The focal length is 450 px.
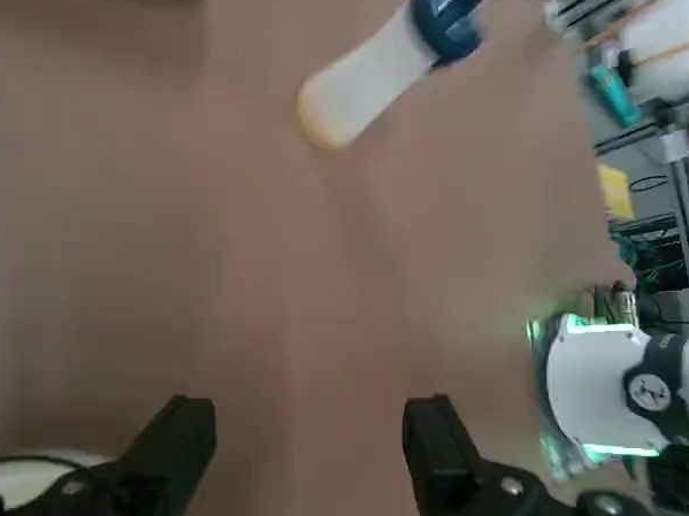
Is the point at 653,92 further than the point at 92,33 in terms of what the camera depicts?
Yes

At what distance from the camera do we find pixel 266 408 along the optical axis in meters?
0.339

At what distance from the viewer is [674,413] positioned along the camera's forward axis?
0.453 m

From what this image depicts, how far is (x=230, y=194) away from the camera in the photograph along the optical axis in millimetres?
358

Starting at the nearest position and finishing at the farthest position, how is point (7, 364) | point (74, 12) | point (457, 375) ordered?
point (7, 364)
point (74, 12)
point (457, 375)

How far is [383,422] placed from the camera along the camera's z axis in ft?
1.322

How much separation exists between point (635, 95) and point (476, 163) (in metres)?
3.327

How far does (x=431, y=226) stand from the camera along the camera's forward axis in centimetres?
49.7

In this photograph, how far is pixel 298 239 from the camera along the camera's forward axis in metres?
0.388

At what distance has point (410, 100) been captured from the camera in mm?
520

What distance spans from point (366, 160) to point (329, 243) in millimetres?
106

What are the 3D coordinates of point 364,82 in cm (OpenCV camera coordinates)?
(1.6, -14.6, 37.1)

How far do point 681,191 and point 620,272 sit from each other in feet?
2.108

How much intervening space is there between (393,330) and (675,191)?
1.182 meters

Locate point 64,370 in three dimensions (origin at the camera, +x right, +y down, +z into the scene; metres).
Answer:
(-0.171, 0.069, 0.267)

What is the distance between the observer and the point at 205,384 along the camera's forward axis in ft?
1.035

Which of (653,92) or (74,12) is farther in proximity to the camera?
(653,92)

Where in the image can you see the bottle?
(377, 67)
